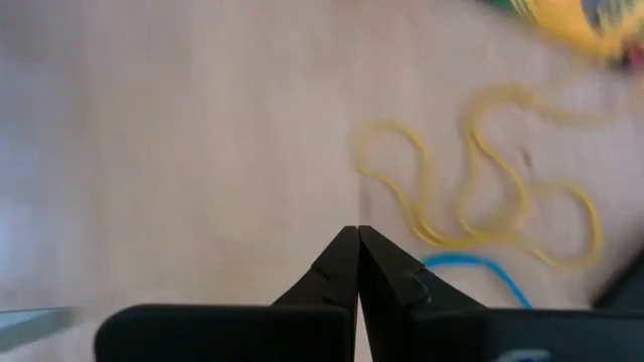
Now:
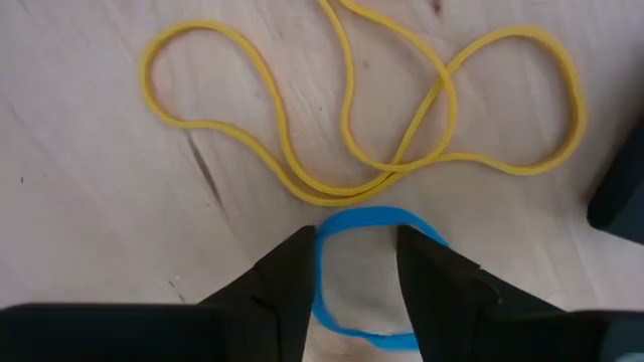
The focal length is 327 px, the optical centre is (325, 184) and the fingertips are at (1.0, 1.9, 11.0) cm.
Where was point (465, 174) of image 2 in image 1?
[520, 254]
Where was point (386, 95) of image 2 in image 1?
[487, 195]
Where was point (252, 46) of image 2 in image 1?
[421, 149]
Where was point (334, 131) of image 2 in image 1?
[450, 204]
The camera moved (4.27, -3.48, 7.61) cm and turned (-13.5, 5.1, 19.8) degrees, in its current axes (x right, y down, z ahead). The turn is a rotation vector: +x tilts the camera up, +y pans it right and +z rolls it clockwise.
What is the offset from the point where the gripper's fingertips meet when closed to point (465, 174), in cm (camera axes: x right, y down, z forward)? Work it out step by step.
Match in image 1: (520, 254)
Lens distortion: small
Corrected for the turn = (520, 254) rotated by (13.5, -5.1, -19.8) degrees = (482, 114)
Parallax in y = 114 - 174 = -60 px
Pixels from centre = 114 - 184 = -70 px
Depth = (focal length * move down - pixels from centre * move ahead) / parallax = (327 * (-3.48) - (-70) * 7.61) / (-60) = (-1137.96 - (-532.7)) / (-60) = -605.26 / (-60) = 10.1 cm
Right of the camera = (x - centre x) * depth / focal length = (465 - 325) * 10.1 / 327 = 4.3 cm
Down from the camera = (y - centre y) * depth / focal length = (174 - 184) * 10.1 / 327 = -0.3 cm
From the fingertips = (right, down, depth) - fingertips = (4.3, -0.3, 10.1) - (1.0, 1.9, 11.0) = (3.3, -2.2, -0.9) cm
Is that point where the fingertips would close? no
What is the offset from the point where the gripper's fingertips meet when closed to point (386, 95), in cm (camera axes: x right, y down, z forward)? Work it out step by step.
Match in image 1: (487, 195)
Lens distortion: small
Corrected for the turn = (487, 195) rotated by (13.5, -5.1, -19.8) degrees = (439, 68)
Parallax in x = 439 - 386 = 53 px
Pixels from centre = 439 - 325 = 114 px
Depth = (focal length * move right - pixels from centre * move ahead) / parallax = (327 * 4.27 - 114 * 7.61) / 53 = (1396.29 - 867.54) / 53 = 528.75 / 53 = 10.0 cm
Right of the camera = (x - centre x) * depth / focal length = (386 - 325) * 10.0 / 327 = 1.9 cm
Down from the camera = (y - centre y) * depth / focal length = (95 - 184) * 10.0 / 327 = -2.7 cm
From the fingertips = (right, down, depth) - fingertips = (1.9, -2.7, 10.0) - (1.0, 1.9, 11.0) = (0.9, -4.6, -1.0) cm
Is that point where the fingertips would close? no
